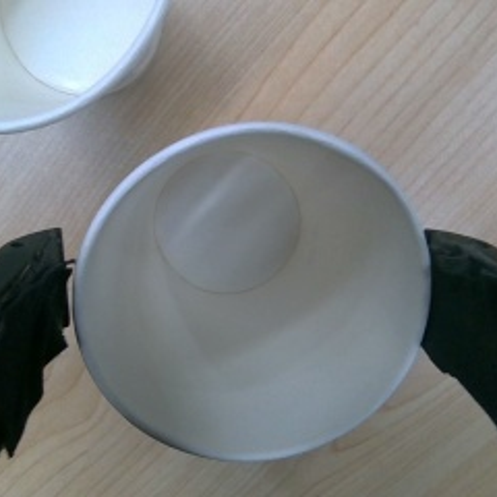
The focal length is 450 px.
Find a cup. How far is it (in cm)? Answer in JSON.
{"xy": [226, 274], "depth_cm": 16.9}
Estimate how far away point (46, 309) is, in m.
0.08
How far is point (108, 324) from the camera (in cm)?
9.2
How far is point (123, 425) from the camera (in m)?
0.19
